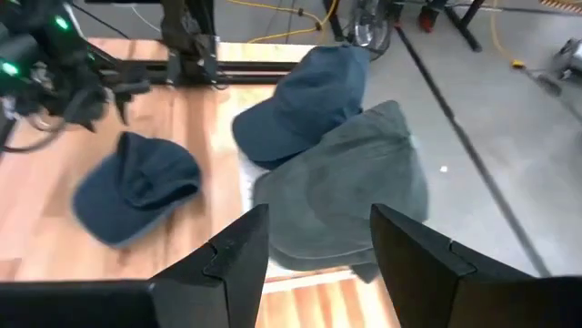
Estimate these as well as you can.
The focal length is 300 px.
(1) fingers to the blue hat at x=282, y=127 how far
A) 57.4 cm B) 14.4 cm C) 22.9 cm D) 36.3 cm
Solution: D)
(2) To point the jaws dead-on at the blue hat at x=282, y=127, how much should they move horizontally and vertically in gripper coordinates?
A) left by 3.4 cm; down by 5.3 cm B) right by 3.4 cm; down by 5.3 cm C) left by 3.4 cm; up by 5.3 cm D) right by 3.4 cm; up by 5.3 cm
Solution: A)
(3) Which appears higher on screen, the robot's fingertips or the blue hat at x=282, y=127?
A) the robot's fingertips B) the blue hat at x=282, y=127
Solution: B)
